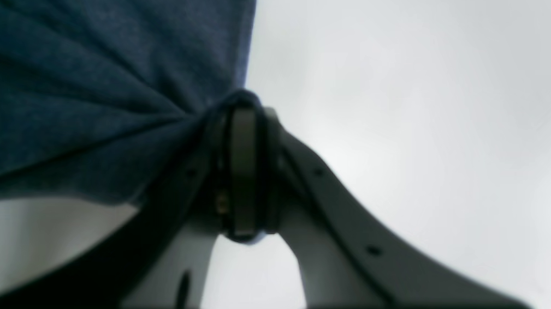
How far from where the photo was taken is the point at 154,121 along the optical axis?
0.131m

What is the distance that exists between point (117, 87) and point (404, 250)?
0.129 metres

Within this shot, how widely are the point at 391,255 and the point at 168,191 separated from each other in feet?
0.176

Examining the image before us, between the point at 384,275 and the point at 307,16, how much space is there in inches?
6.90

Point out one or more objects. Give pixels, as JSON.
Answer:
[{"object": "cloth", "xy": [70, 57]}]

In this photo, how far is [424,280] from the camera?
54 millimetres

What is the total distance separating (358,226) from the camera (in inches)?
2.61

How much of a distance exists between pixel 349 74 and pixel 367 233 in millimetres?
158

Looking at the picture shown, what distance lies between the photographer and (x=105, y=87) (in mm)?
129

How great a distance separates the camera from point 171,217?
67 mm

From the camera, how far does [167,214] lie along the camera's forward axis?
6.8 centimetres

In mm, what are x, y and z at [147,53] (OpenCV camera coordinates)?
(-62, -49, 138)

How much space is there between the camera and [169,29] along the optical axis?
0.141m

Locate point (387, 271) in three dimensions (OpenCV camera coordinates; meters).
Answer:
(0.020, 0.021, 0.055)

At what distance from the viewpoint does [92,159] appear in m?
0.124
